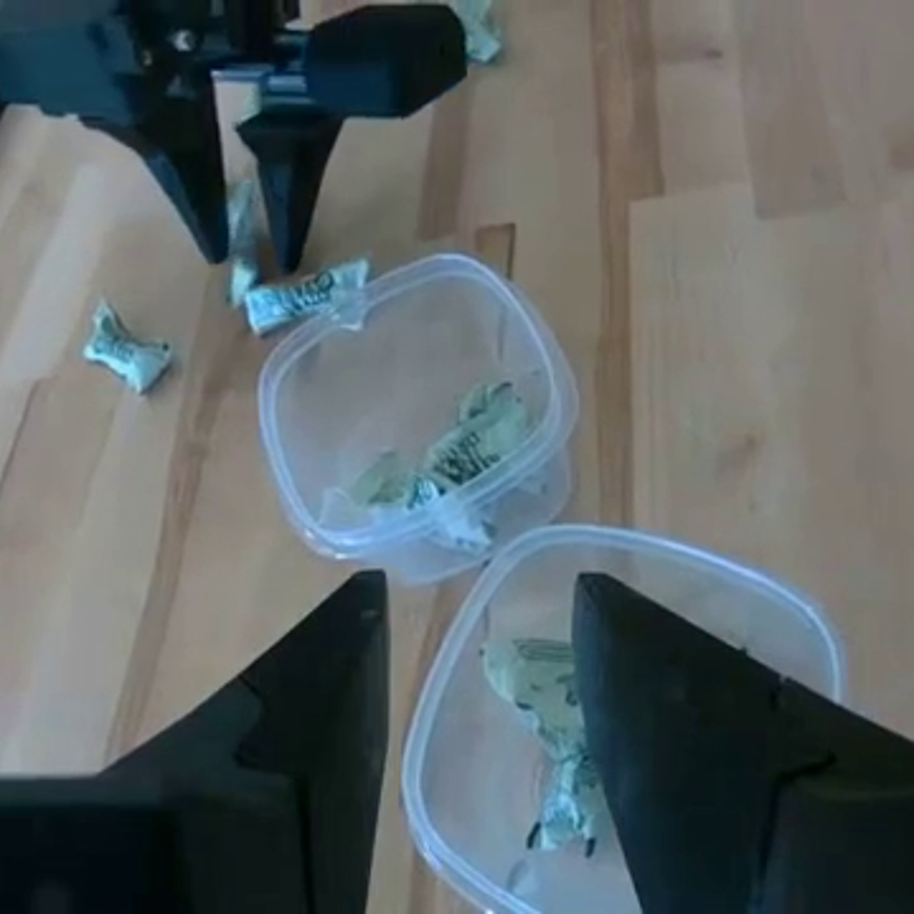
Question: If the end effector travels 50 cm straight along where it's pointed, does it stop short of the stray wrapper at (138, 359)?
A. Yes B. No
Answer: B. No

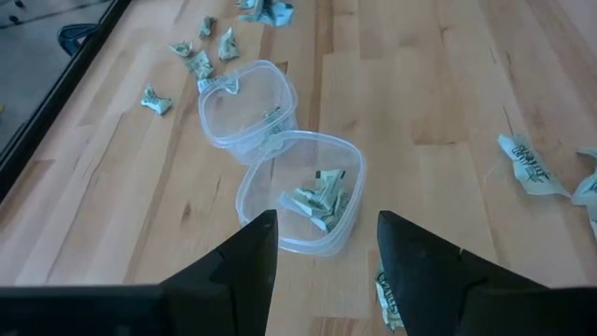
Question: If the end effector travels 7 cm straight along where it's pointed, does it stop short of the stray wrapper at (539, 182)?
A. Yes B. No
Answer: A. Yes

